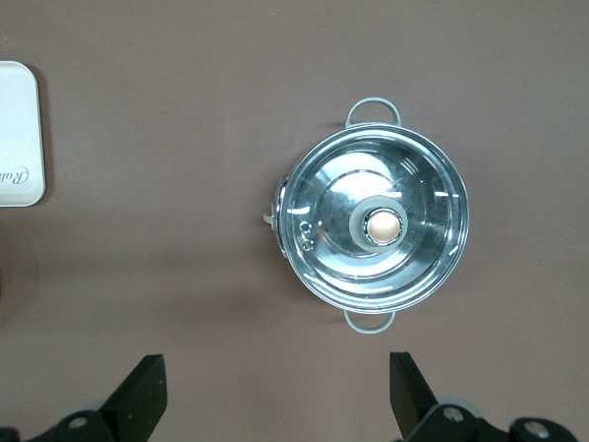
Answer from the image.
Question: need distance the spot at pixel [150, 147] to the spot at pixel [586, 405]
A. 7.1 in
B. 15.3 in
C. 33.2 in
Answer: C

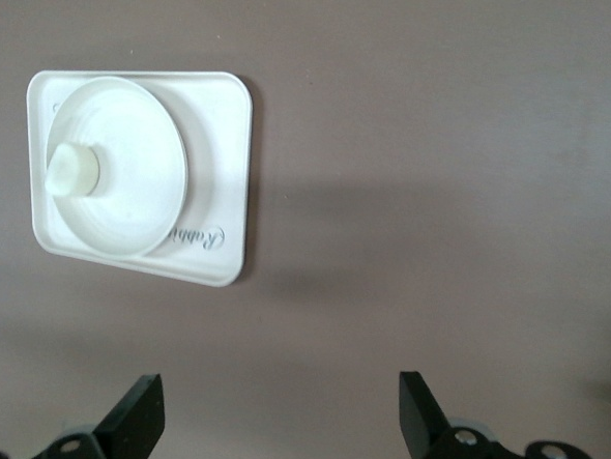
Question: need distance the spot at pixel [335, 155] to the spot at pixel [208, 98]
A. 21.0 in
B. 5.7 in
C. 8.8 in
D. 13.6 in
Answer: B

